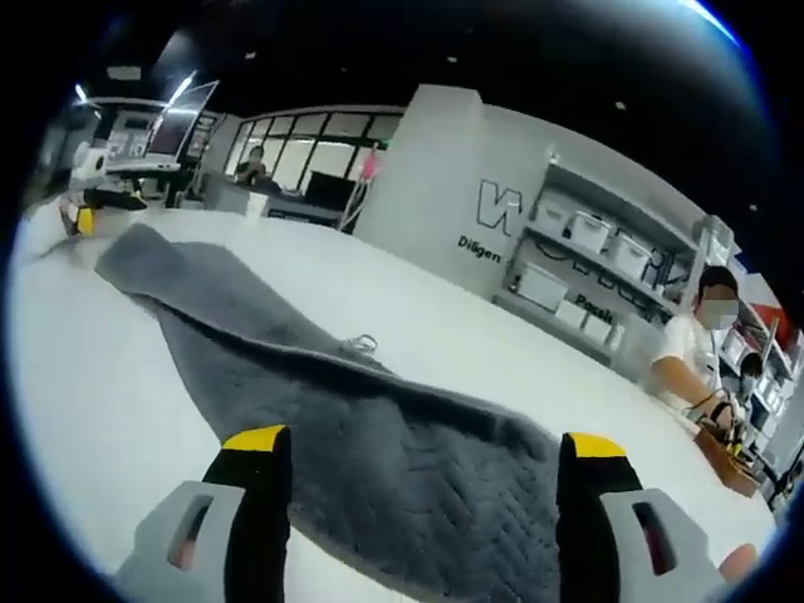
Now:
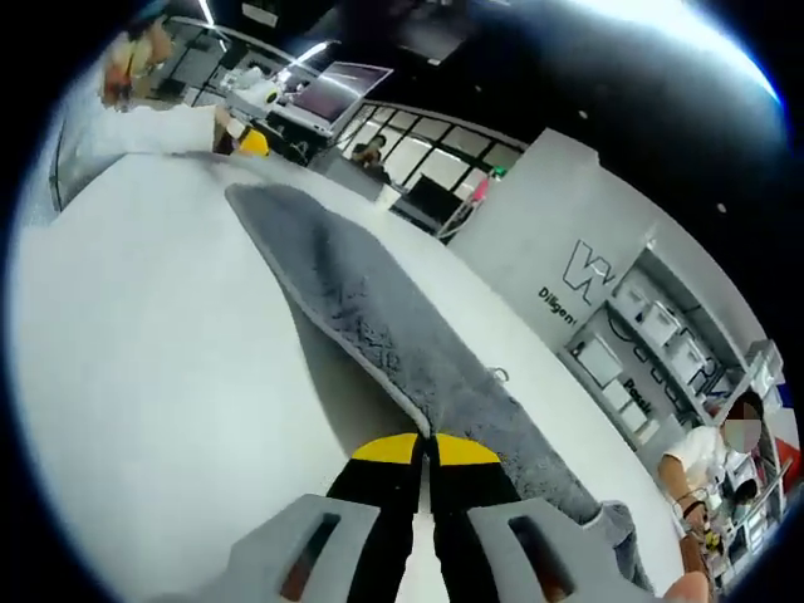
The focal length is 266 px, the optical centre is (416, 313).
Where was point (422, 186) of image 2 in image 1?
[315, 183]
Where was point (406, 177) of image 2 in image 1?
[298, 180]
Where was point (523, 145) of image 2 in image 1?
[401, 109]
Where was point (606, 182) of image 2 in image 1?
[493, 117]
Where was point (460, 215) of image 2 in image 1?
[356, 197]
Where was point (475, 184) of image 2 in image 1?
[363, 162]
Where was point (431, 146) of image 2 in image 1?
[314, 141]
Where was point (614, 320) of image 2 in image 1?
[543, 244]
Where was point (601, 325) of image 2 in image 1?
[530, 253]
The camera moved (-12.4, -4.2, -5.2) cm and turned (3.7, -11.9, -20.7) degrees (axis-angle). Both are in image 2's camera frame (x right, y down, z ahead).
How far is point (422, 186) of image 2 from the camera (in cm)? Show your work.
Same point in image 1: (315, 183)
Lens distortion: too large to triangulate
Depth ≈ 389.3 cm
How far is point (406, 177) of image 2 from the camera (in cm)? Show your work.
Same point in image 1: (298, 180)
Lens distortion: too large to triangulate
Depth ≈ 439.1 cm
